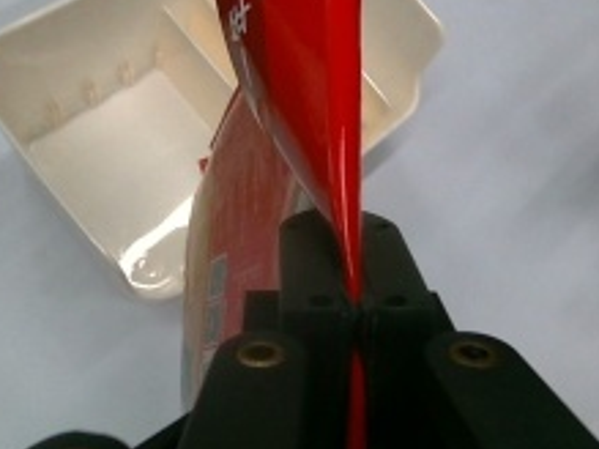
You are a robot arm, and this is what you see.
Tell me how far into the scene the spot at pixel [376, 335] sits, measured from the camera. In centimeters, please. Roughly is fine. About 8 centimeters
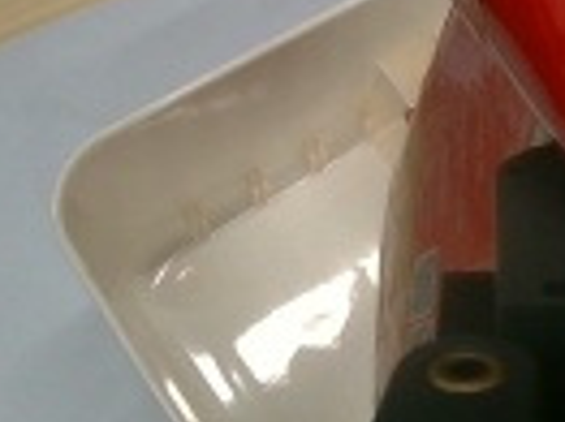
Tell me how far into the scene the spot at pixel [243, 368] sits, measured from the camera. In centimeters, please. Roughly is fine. About 35 centimeters
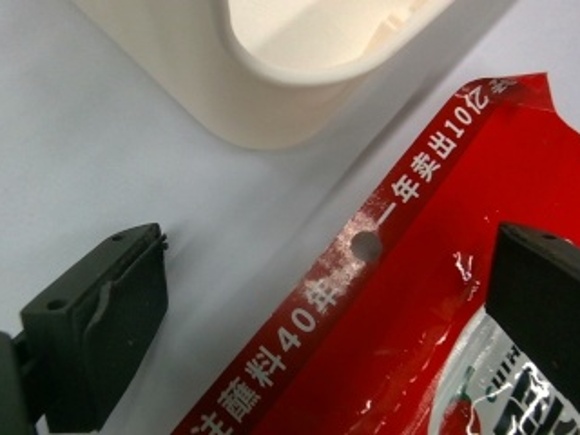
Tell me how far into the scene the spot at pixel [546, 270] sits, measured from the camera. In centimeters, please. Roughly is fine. About 7 centimeters
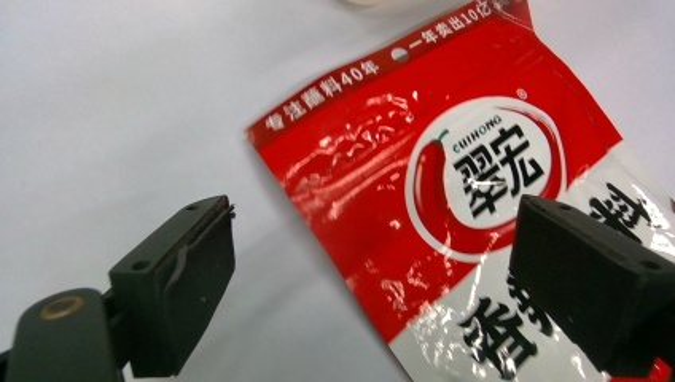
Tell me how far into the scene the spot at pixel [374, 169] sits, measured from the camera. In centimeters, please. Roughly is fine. About 14 centimeters
